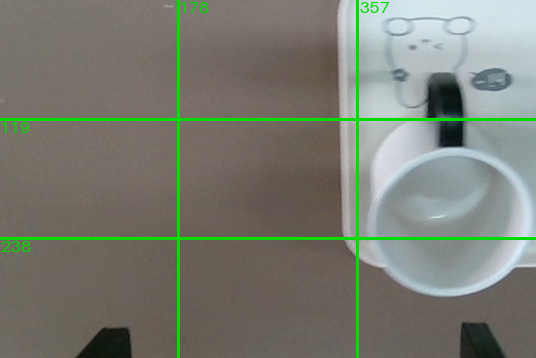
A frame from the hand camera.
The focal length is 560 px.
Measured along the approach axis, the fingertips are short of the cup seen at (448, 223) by 24.2 cm.
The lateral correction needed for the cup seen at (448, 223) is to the right.
